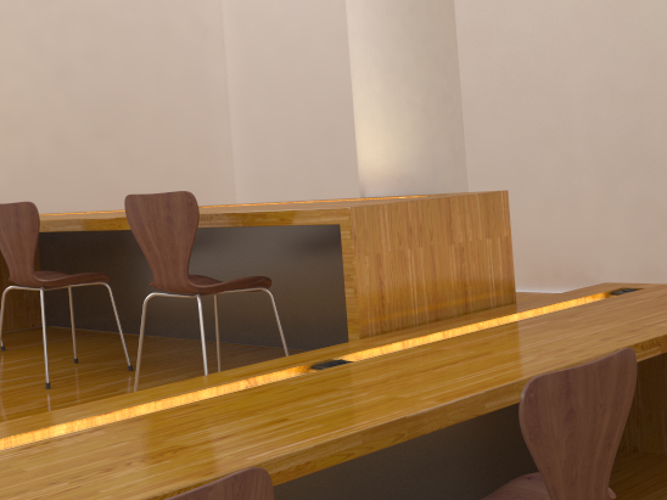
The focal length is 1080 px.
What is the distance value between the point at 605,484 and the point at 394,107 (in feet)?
7.09

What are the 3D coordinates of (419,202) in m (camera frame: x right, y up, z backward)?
(0.26, 0.15, -3.33)

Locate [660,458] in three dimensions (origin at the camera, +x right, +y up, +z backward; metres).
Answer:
(1.15, -0.73, -3.84)

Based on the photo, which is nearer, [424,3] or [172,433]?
[172,433]

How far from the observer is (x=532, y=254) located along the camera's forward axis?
5755 millimetres

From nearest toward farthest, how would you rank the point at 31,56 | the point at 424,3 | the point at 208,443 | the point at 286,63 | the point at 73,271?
the point at 208,443
the point at 424,3
the point at 73,271
the point at 31,56
the point at 286,63

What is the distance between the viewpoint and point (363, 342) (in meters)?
3.05

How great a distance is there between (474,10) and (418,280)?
116 inches

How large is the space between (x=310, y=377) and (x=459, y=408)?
1.55 ft

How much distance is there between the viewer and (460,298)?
3461 millimetres

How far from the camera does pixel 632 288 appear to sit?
380cm

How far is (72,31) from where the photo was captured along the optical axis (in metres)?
6.59

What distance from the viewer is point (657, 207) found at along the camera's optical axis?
17.0 feet

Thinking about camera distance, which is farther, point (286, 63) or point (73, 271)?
point (286, 63)

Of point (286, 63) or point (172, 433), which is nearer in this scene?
point (172, 433)

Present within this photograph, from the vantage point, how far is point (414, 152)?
13.3 feet

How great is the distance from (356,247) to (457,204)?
1.58 ft

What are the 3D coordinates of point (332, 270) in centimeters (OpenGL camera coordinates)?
(0, -8, -425)

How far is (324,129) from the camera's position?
6.79m

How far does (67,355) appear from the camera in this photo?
4.78 m

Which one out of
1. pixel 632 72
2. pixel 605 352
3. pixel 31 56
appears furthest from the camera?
pixel 31 56

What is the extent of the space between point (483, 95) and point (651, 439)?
2.51 m

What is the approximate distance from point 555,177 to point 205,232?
192cm
